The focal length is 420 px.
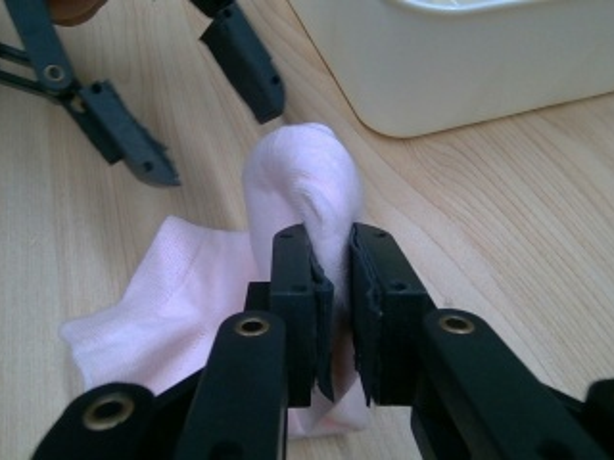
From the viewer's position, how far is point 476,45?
7.09 inches

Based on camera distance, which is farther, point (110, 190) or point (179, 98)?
point (179, 98)

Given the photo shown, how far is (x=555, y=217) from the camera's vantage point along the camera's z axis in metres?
0.21

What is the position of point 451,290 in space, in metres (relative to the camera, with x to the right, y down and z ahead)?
(0.062, 0.026, 0.181)

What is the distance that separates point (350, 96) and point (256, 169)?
142 mm

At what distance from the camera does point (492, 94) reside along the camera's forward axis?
0.21 m

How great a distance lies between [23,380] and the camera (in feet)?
0.49

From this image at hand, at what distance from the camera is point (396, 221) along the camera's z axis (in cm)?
19.9

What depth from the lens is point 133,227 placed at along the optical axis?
0.19 m

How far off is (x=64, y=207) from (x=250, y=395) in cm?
17.5

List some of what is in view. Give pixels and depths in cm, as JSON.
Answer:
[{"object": "pale pink sock", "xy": [311, 206], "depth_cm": 9.3}]

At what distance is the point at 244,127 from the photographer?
0.23 m

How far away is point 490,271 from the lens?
0.19m

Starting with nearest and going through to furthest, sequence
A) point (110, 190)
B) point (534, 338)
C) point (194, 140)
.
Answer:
1. point (534, 338)
2. point (110, 190)
3. point (194, 140)

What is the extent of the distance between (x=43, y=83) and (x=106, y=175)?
0.276ft

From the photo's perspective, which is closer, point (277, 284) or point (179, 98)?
point (277, 284)

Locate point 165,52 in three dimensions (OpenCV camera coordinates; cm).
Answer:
(-8.8, -11.1, 25.6)

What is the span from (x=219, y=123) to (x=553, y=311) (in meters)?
0.18
